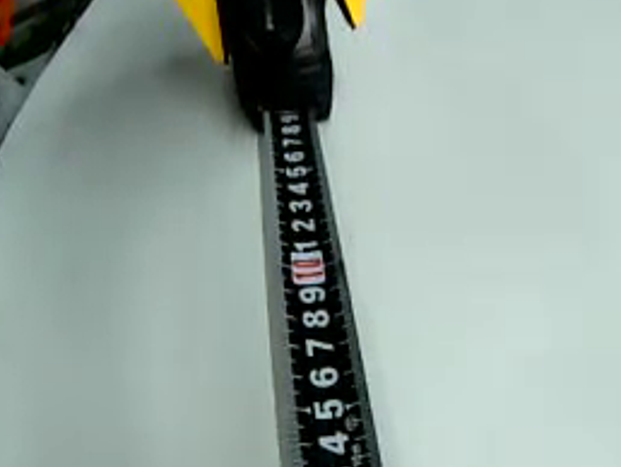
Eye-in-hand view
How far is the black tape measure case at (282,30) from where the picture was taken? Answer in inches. 8.4 inches.
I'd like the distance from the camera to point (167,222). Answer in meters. 0.204 meters.
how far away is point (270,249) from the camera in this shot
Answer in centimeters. 18.4 centimeters.
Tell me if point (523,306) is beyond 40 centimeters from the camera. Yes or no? No.
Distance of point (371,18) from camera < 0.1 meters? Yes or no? No.
